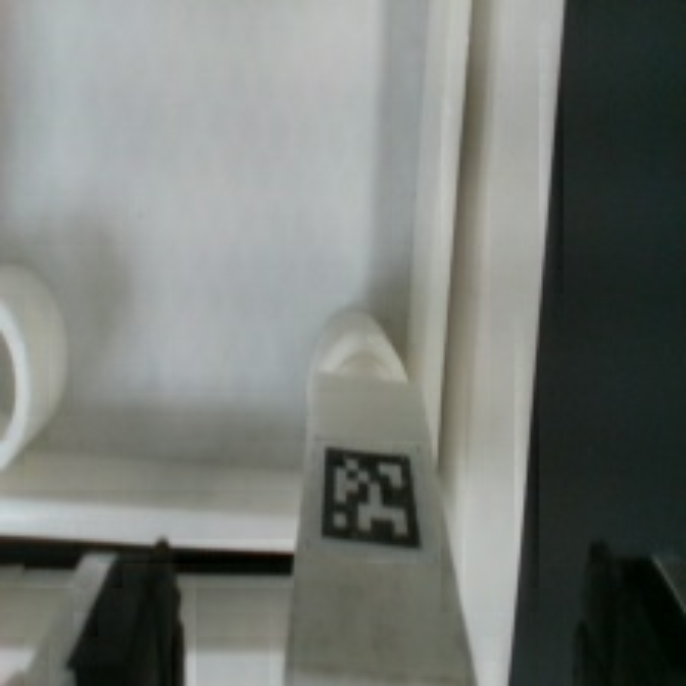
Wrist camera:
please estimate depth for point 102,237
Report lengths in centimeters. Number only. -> 16.2
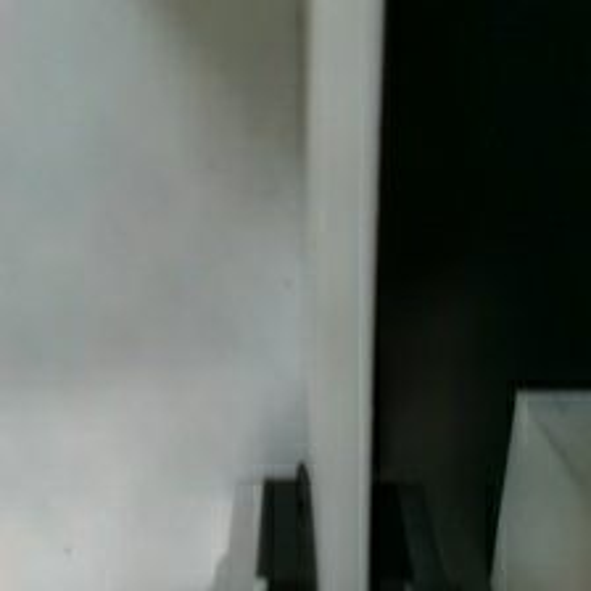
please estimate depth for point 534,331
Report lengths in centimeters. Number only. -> 8.9
